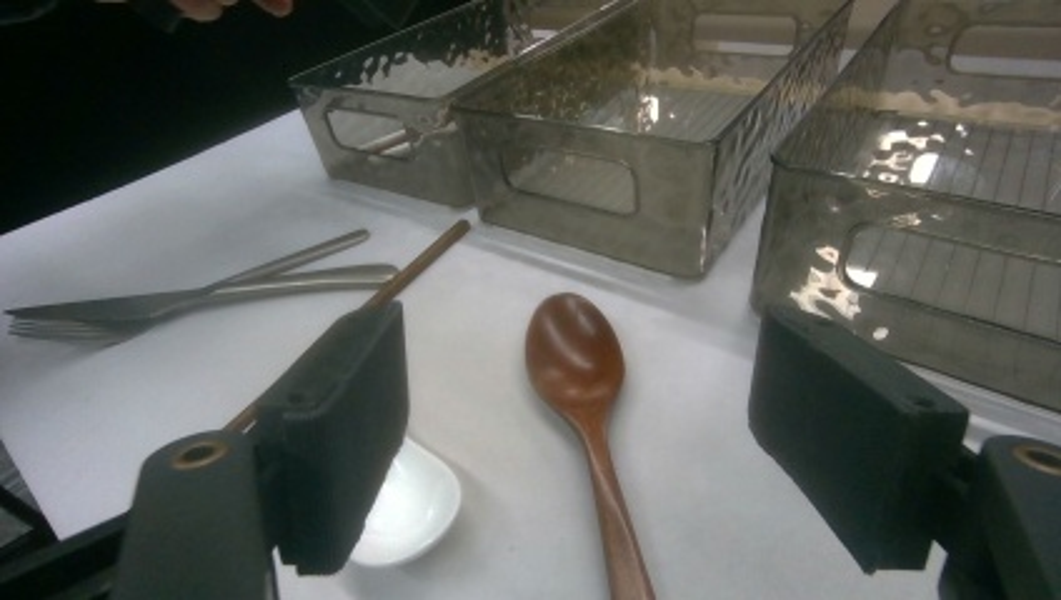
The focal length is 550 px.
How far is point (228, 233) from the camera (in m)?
0.386
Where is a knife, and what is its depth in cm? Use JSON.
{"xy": [188, 298], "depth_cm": 31.6}
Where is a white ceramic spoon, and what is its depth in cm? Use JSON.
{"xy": [409, 508], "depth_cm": 19.4}
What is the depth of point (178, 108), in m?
0.576
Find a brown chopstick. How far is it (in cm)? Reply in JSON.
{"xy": [414, 268], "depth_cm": 31.6}
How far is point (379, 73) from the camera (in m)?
0.451
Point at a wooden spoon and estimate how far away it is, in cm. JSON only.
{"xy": [576, 363], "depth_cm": 22.3}
